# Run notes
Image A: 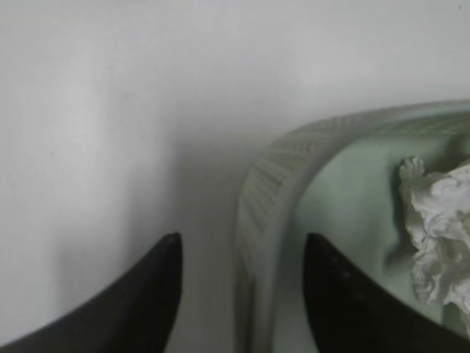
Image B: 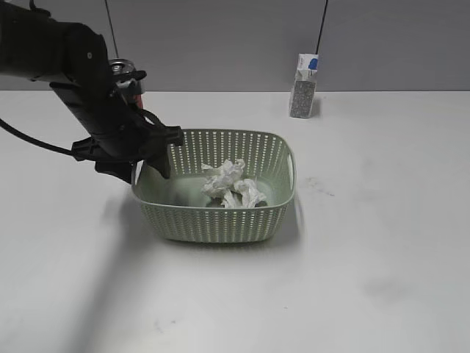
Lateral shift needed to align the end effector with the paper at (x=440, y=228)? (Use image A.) Right 87 millimeters.
